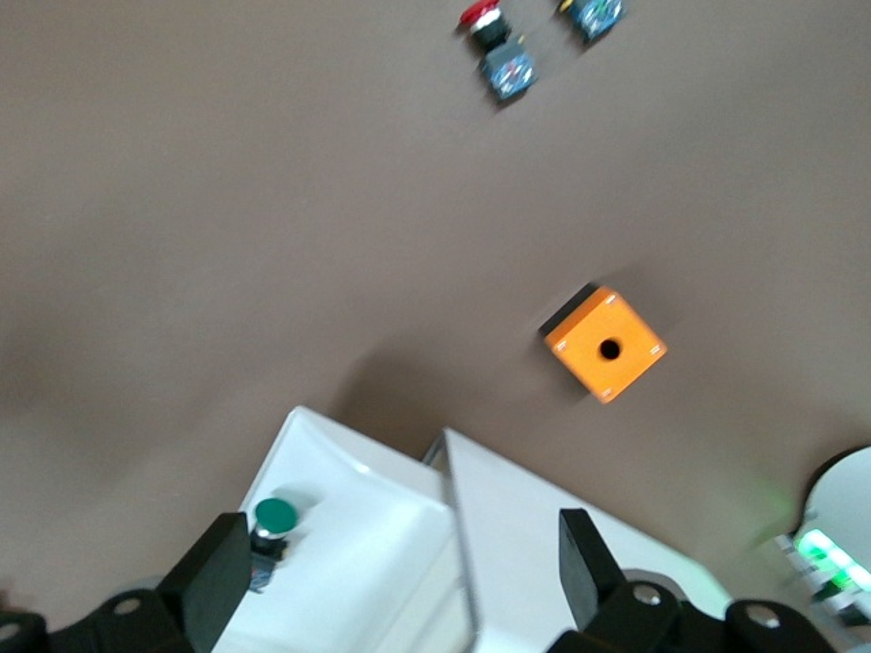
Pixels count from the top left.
Of the left or right border of the picture, which does the green button at (x=276, y=516) sit away from? Return JSON.
Answer:
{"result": "right"}
If a label said the green button at (x=276, y=516) is longer than the orange box at (x=596, y=336), would the label be inaccurate? Return JSON.
Answer:
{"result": "yes"}
